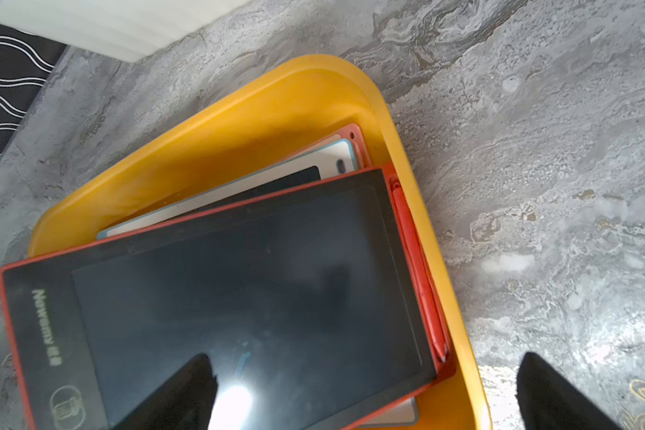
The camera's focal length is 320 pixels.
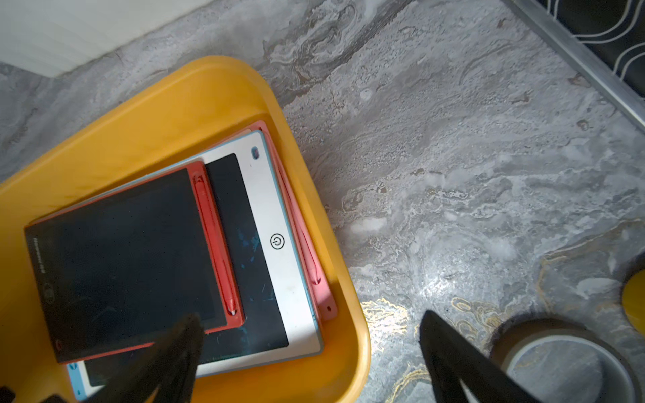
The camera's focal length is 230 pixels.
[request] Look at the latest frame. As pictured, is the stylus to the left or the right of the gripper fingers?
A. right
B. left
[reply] B
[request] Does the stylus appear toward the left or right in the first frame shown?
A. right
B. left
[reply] A
